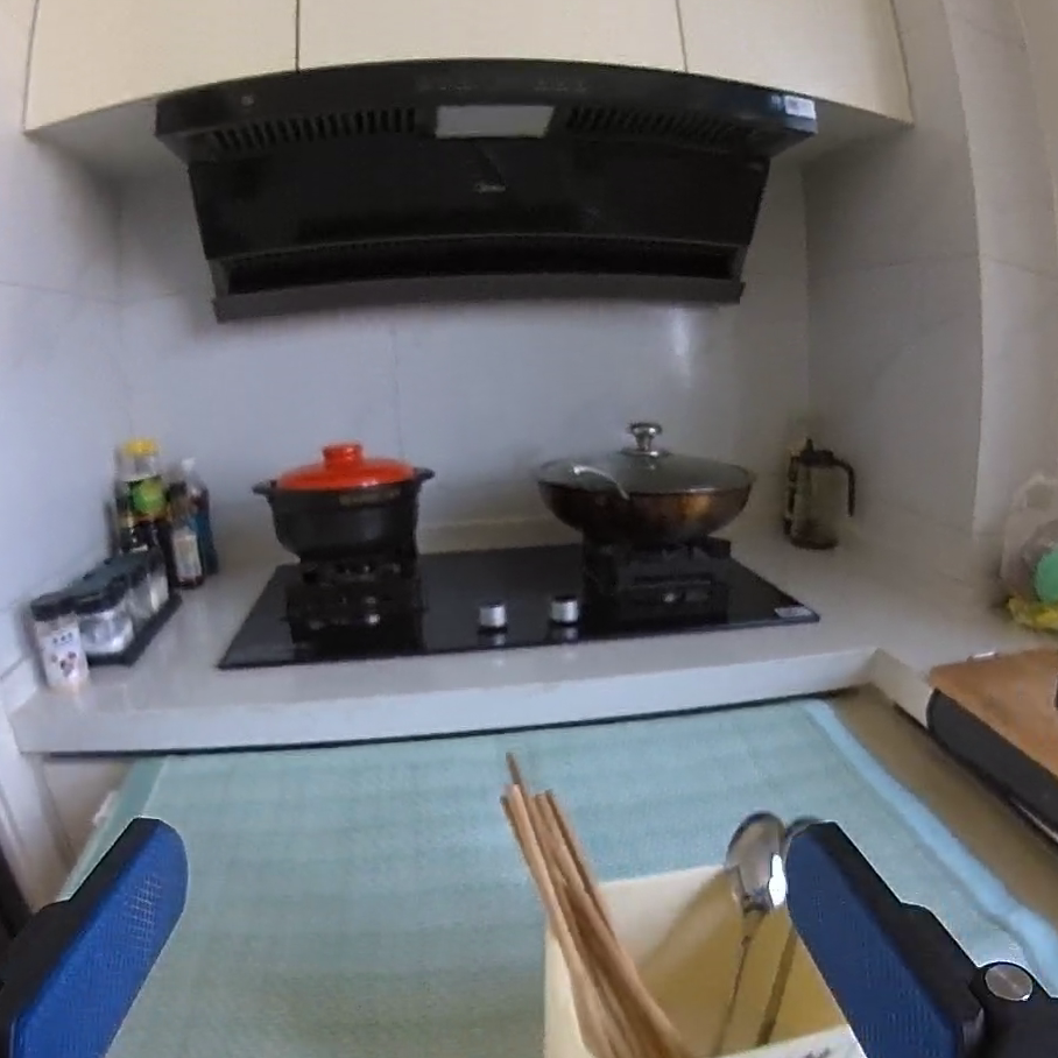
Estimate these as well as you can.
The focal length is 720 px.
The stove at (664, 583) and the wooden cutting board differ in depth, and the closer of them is the wooden cutting board.
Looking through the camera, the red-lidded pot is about 902 mm away.
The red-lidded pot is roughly 201 mm across.
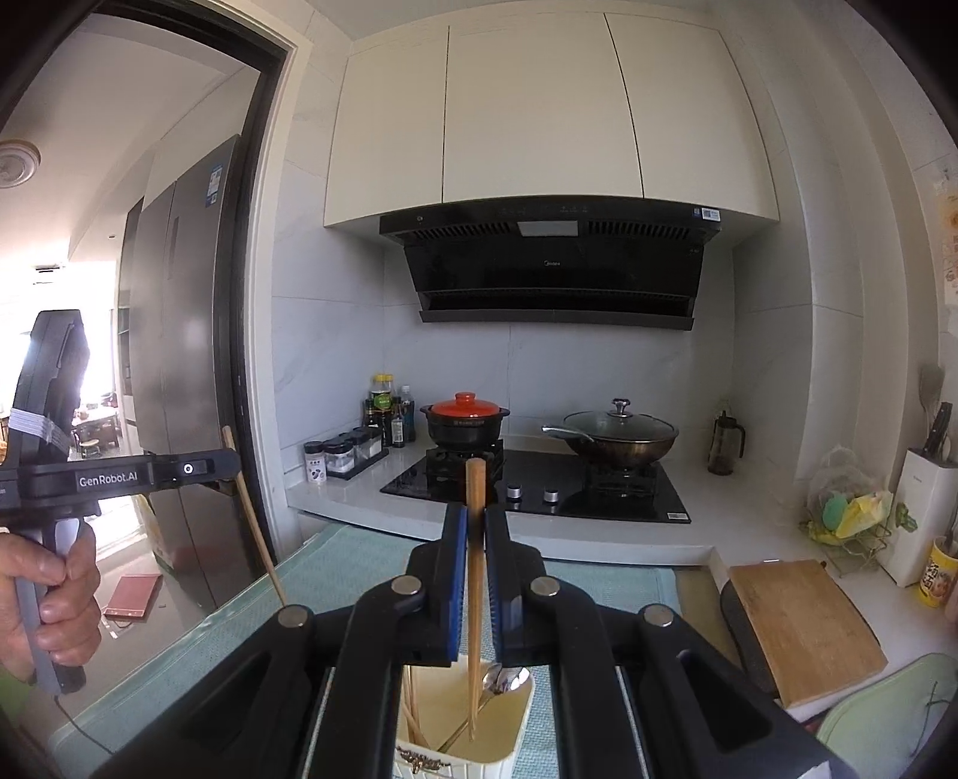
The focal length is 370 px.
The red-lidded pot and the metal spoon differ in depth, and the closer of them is the metal spoon.
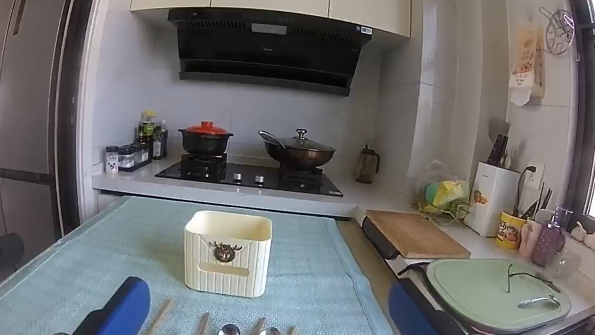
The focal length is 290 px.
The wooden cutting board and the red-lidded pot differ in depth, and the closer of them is the wooden cutting board.
